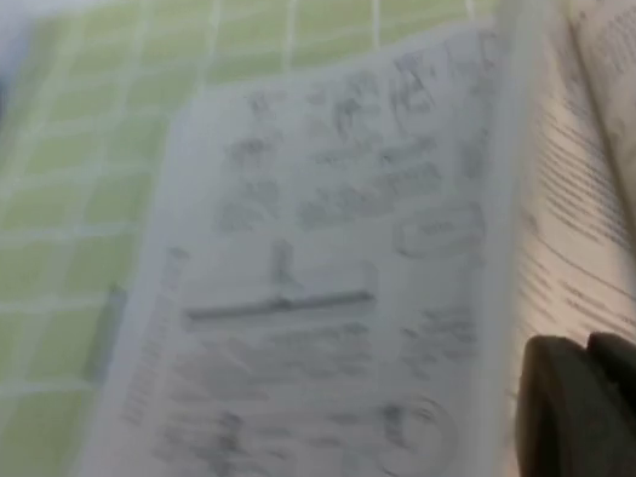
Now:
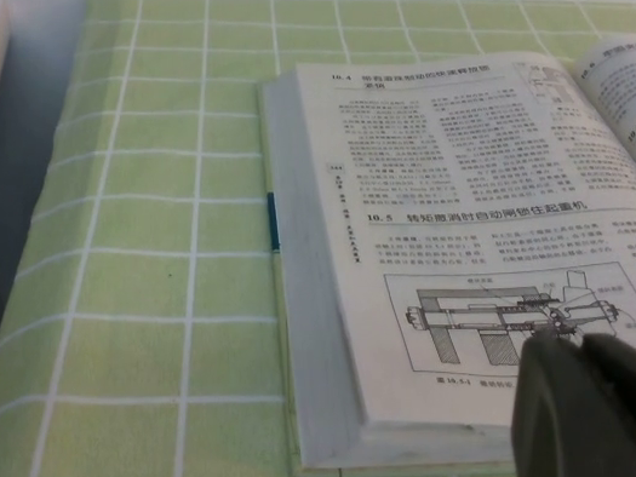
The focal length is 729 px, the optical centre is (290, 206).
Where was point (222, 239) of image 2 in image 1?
[56, 363]
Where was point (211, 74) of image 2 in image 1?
[122, 111]
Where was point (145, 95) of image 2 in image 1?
[45, 155]
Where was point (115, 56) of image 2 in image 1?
[33, 104]
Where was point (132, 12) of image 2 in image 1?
[67, 37]
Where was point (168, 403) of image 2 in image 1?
out of view
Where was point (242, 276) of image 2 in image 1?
[60, 420]
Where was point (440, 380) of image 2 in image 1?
out of view
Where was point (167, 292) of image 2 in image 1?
out of view
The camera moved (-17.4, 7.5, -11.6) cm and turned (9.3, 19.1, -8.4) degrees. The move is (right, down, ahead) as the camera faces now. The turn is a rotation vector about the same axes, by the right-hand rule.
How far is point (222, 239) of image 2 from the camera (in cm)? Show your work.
Same point in image 1: (56, 363)
Lens distortion: small
With the camera's turn undone = (56, 363) rotated by (-9.3, -19.1, 8.4) degrees = (-318, 473)
Parallax in x = -318 − 222 = -540 px
Pixels from centre = -318 − 290 = -608 px
Depth = (focal length × move right − pixels from centre × move ahead) ÷ parallax = (729 × (-17.4) − (-608) × (-11.6)) ÷ (-540) = (-12684.6 − 7052.8) ÷ (-540) = -19737.4 ÷ (-540) = 36.6 cm
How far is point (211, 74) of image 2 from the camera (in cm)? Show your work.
Same point in image 1: (122, 111)
Lens distortion: small
With the camera's turn undone = (122, 111) rotated by (-9.3, -19.1, 8.4) degrees = (-153, 179)
Parallax in x = -153 − 211 = -364 px
Pixels from centre = -153 − 290 = -443 px
Depth = (focal length × move right − pixels from centre × move ahead) ÷ parallax = (729 × (-17.4) − (-443) × (-11.6)) ÷ (-364) = (-12684.6 − 5138.8) ÷ (-364) = -17823.4 ÷ (-364) = 49.0 cm
